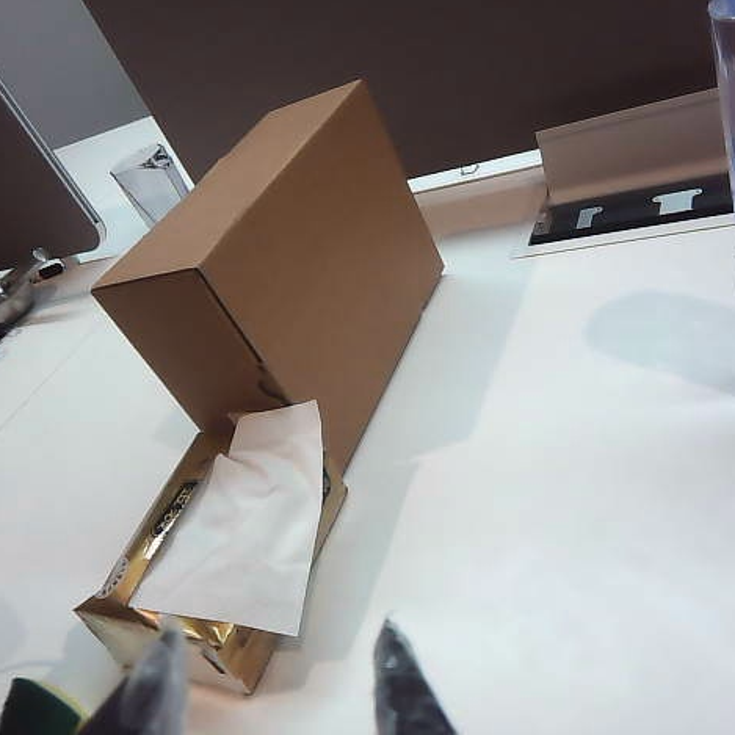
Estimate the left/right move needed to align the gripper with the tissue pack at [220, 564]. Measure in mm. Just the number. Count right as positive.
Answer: -63
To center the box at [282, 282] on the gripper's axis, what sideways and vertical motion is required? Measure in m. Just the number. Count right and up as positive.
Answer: (-0.039, -0.101)
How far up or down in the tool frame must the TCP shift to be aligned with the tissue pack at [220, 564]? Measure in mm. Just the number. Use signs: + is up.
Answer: -201
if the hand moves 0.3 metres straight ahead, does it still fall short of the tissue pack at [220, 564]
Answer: No.
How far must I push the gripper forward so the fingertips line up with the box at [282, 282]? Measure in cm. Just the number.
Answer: 31.8
